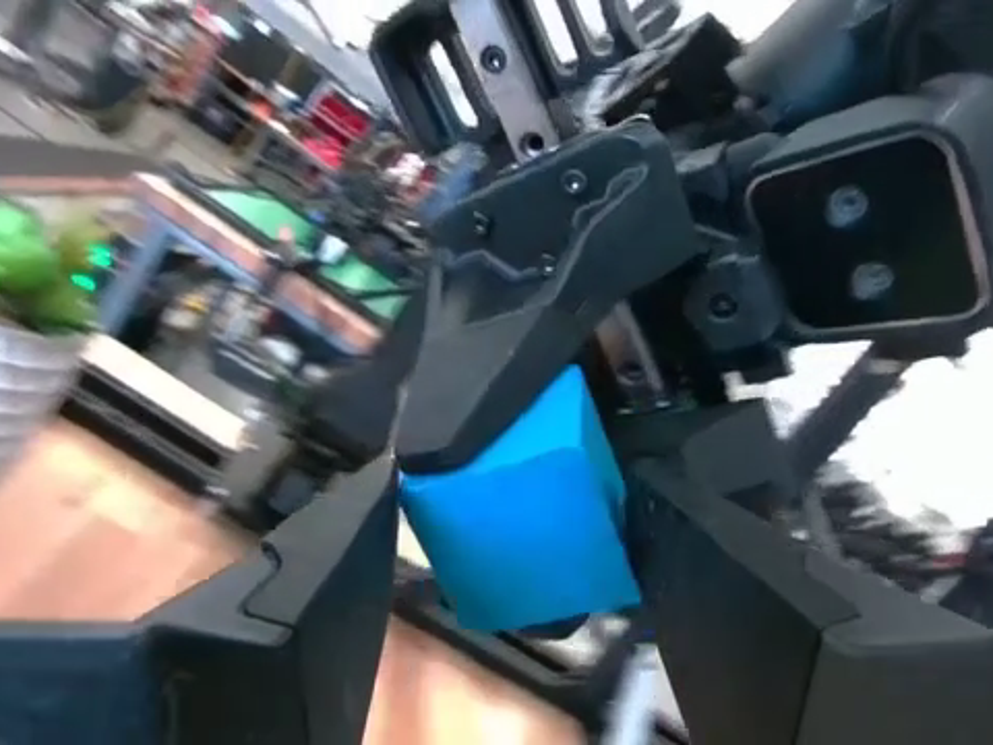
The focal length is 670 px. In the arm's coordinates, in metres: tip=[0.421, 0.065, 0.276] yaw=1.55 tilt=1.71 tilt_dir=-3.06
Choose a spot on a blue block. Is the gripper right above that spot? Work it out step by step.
Blue block: pixel (514, 518)
Where the gripper would land: (523, 495)
Gap right in the picture ≈ -0.001 m
Gap up in the picture ≈ -0.006 m
Picture right, in the arm's axes = (cos(yaw), sin(yaw)) = (cos(1.55), sin(1.55)) = (0.021, 1.000)
Picture up, in the arm's axes = (-sin(yaw), cos(yaw)) = (-1.000, 0.021)
Move = gap right · picture right + gap up · picture up = -0.001 · (0.021, 1.000) + (-0.006) · (-1.000, 0.021) = (0.006, -0.001) m
New position = tip + move = (0.421, 0.065) + (0.006, -0.001) = (0.427, 0.064) m
Distance to move = √(0.006² + (-0.001)²) = 0.006 m
Lined up (within 0.02 m)? 0.006 < 0.02, so yes
